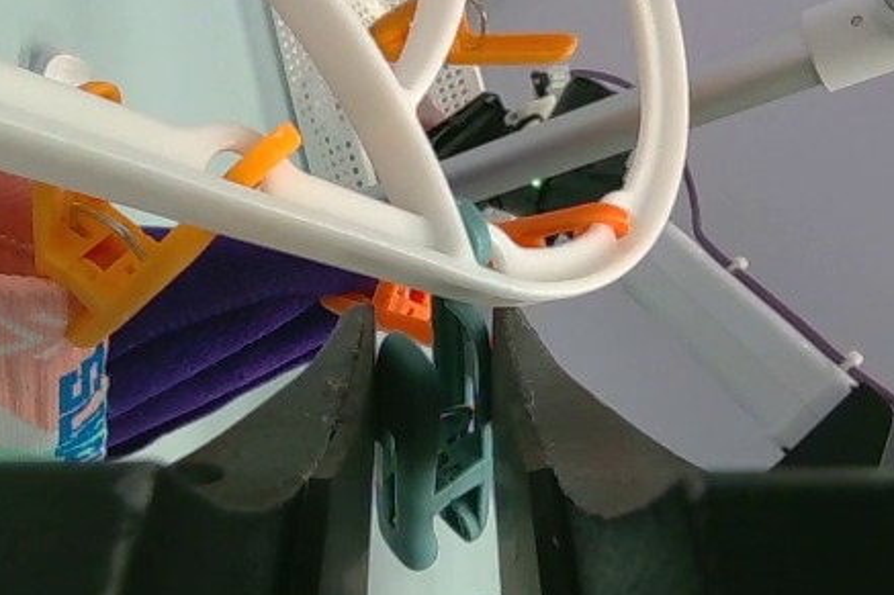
Is the teal clothespin at (432, 399) less than 1 cm from where the fingers end?
=> nope
